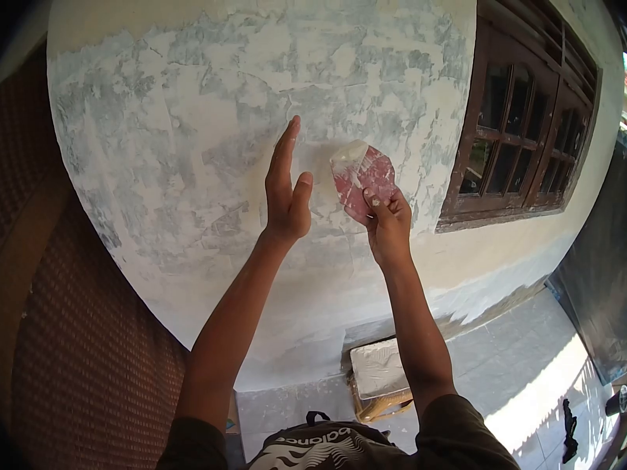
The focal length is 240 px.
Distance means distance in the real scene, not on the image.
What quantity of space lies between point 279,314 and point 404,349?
0.506 metres

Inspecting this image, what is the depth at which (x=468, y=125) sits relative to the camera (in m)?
0.479

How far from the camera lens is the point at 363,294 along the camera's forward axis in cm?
78.7

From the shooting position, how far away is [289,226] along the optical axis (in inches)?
11.66

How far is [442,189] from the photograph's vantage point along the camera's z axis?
0.556 meters

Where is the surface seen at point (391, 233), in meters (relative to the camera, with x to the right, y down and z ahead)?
(0.110, -0.002, 0.326)

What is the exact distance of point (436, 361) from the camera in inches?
12.25

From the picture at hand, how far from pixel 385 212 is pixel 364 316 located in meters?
0.688

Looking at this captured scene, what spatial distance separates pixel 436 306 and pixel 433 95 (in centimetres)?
93.5

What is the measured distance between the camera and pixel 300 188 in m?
0.266

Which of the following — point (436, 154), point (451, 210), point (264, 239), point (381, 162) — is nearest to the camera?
point (264, 239)

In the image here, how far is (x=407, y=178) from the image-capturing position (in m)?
0.518

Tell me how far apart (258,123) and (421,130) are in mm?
333

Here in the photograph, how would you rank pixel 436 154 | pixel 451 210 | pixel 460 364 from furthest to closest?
1. pixel 460 364
2. pixel 451 210
3. pixel 436 154

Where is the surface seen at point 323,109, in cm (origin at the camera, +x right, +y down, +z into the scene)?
(1.6, -22.3, 38.5)

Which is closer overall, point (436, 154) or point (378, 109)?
point (378, 109)

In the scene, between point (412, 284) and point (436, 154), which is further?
point (436, 154)

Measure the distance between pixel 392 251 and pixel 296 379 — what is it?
51.72 inches

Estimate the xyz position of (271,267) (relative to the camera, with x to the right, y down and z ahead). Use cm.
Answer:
(-5.6, 4.3, 31.7)

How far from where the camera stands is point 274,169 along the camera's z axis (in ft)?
0.956

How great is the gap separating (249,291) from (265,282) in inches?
1.06

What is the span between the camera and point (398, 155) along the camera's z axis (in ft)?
1.561

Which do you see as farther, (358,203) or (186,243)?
(186,243)
